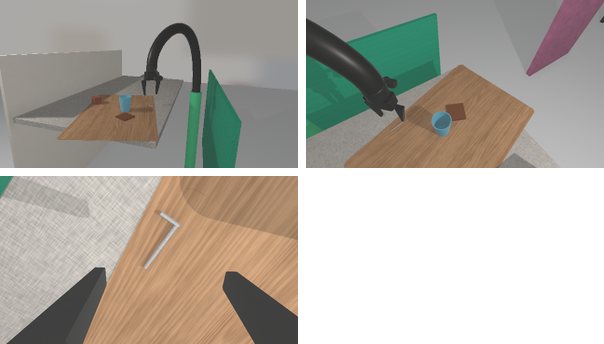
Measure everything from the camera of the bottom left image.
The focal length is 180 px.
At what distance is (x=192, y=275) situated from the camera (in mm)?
195

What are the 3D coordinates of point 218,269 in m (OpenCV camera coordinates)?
(0.074, 0.010, 0.192)

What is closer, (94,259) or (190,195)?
(190,195)

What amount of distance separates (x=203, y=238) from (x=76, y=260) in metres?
0.132

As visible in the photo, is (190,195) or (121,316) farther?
(121,316)

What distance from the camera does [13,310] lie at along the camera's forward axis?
0.215 meters

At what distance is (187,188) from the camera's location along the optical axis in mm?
158

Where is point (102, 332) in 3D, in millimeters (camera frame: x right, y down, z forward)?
(-60, 92, 230)

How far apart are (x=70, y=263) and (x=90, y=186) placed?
0.265 feet

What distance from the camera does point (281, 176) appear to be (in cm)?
15.5

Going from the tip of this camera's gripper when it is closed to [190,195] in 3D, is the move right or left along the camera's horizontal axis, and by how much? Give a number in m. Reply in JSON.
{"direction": "right", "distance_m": 0.026}

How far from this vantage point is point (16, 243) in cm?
18.0

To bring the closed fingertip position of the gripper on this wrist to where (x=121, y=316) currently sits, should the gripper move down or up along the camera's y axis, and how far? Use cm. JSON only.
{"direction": "down", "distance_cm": 5.7}

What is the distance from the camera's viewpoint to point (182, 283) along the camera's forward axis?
19.9 cm

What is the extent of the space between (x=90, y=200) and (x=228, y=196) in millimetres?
124

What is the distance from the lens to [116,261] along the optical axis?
0.619ft

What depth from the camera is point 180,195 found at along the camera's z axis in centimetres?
16.1

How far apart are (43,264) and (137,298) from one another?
108mm

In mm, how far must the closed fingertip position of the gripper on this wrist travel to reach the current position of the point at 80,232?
104

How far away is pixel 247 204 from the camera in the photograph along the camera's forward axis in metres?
0.164

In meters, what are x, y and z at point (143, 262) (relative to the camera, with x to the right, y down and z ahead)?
(-0.006, 0.003, 0.189)

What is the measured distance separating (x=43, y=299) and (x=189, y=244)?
0.177 metres

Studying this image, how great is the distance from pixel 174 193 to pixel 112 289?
119 millimetres

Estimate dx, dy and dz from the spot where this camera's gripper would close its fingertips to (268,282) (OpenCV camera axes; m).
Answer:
(0.122, 0.013, 0.081)

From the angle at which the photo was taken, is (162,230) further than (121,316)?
No
